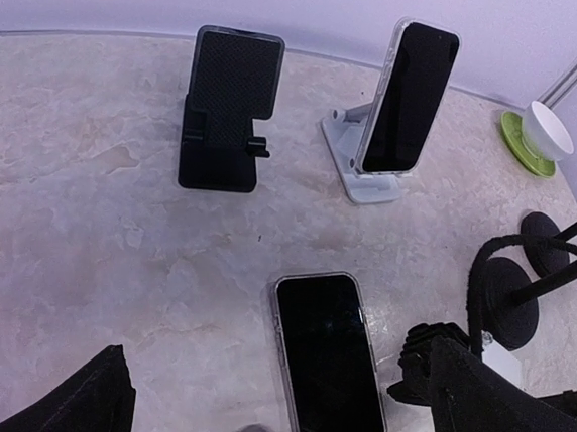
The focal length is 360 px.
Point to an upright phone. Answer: [411, 95]
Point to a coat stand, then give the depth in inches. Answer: I can't tell, because I don't see any coat stand.
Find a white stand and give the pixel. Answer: [365, 181]
